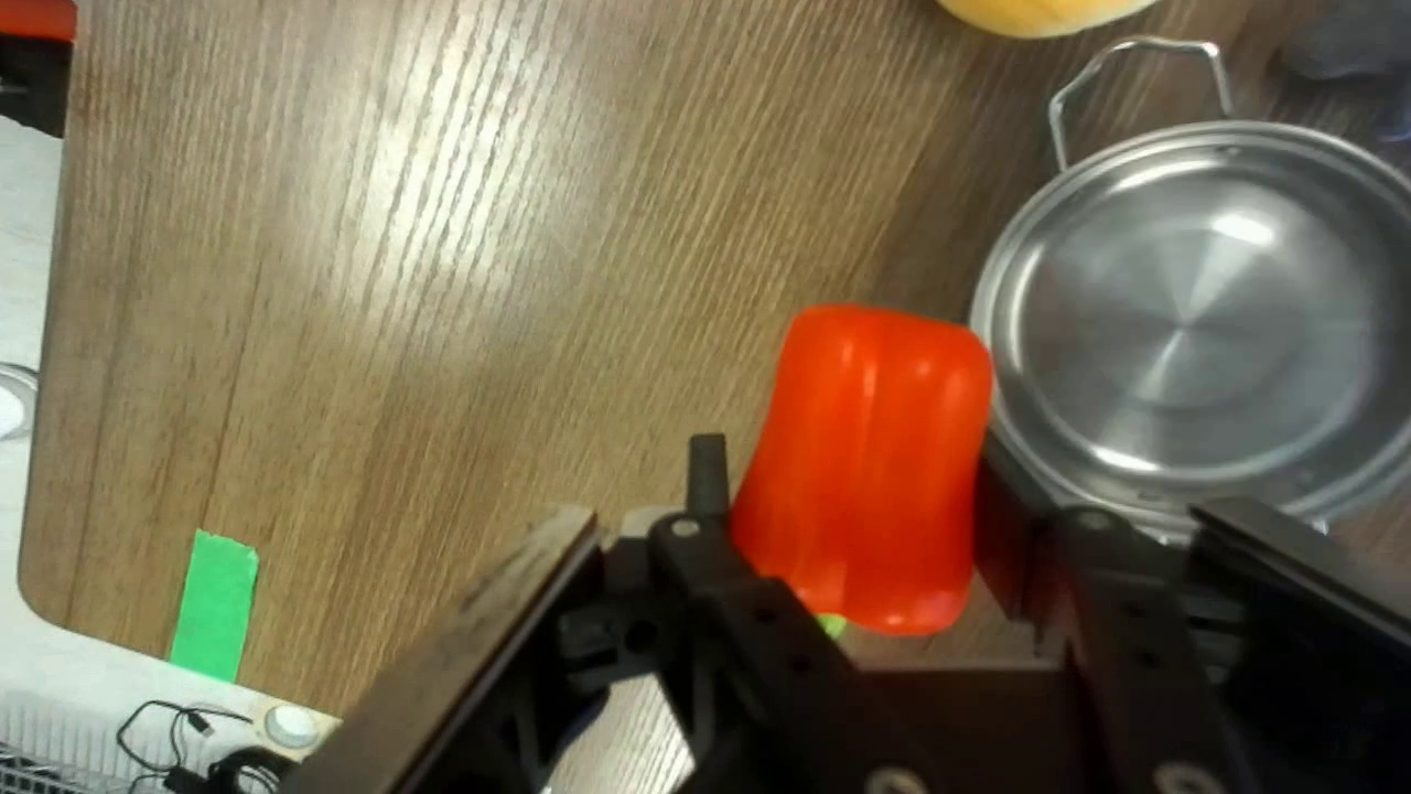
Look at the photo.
In the real world, how wide is the pepper at (871, 441)?
Options: 18.4 centimetres | 6.8 centimetres | 11.2 centimetres | 4.2 centimetres
4.2 centimetres
Which one is more in the foreground, the silver pot at (1191, 330) or the pepper at (871, 441)?
Options: the pepper | the silver pot
the pepper
Next: overall length of the pepper at (871, 441).
Options: 3.0 centimetres | 5.8 centimetres
5.8 centimetres
